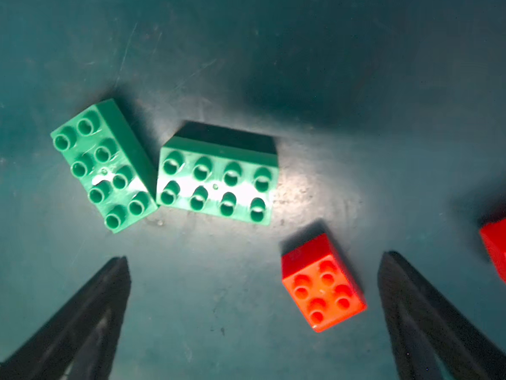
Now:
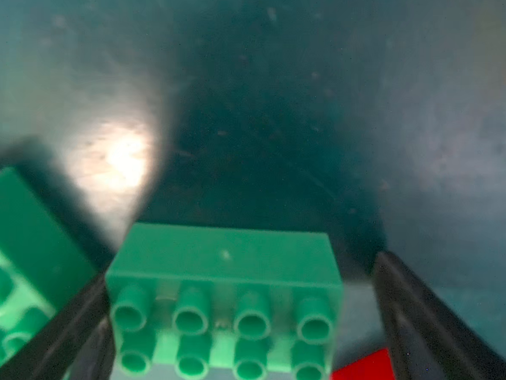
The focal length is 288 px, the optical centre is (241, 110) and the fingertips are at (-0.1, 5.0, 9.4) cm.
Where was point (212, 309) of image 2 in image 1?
[213, 168]
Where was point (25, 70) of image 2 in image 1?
[133, 50]
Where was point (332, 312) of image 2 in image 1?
[270, 177]
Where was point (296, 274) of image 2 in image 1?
[258, 162]
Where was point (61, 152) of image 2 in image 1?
[142, 95]
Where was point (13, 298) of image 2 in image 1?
[116, 157]
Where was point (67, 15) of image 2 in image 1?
[160, 24]
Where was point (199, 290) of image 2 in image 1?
[207, 159]
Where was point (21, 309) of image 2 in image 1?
[119, 165]
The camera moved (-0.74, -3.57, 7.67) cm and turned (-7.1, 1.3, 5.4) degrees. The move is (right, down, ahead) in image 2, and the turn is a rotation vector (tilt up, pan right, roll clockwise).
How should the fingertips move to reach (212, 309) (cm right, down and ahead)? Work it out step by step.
Same point in image 1: (213, 168)
Lens distortion: small
Without the rotation = (213, 168) rotated by (7.1, -1.3, -5.4) degrees = (211, 134)
Disparity in y = 134 - 309 = -175 px
Pixels from centre = 134 - 110 = 24 px
Depth = (focal length * move down - pixels from centre * move ahead) / disparity = (288 * (-3.57) - 24 * 7.67) / (-175) = (-1028.16 - 184.08) / (-175) = -1212.24 / (-175) = 6.9 cm
Right of the camera ~ -0.7 cm
Down from the camera ~ 4.5 cm
Offset = (right, down, depth) - fingertips = (-0.7, 4.5, 6.9) - (-0.1, 5.0, 9.4) = (-0.6, -0.5, -2.5) cm
Between the fingers? maybe
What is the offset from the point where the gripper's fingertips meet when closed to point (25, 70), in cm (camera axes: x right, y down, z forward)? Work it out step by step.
Same point in image 1: (133, 50)
Lens distortion: small
Without the rotation = (133, 50) rotated by (7.1, -1.3, -5.4) degrees = (115, 22)
Disparity in x = 115 - 25 = 90 px
Pixels from centre = 115 - 241 = -126 px
Depth = (focal length * move right - pixels from centre * move ahead) / disparity = (288 * (-0.74) - (-126) * 7.67) / 90 = (-213.12 - (-966.42)) / 90 = 753.3 / 90 = 8.4 cm
Right of the camera = (x - centre x) * depth / focal length = (25 - 241) * 8.4 / 288 = -6.3 cm
Down from the camera = (y - centre y) * depth / focal length = (70 - 110) * 8.4 / 288 = -1.2 cm
Offset = (right, down, depth) - fingertips = (-6.3, -1.2, 8.4) - (-0.1, 5.0, 9.4) = (-6.2, -6.2, -1.0) cm
Between the fingers? no
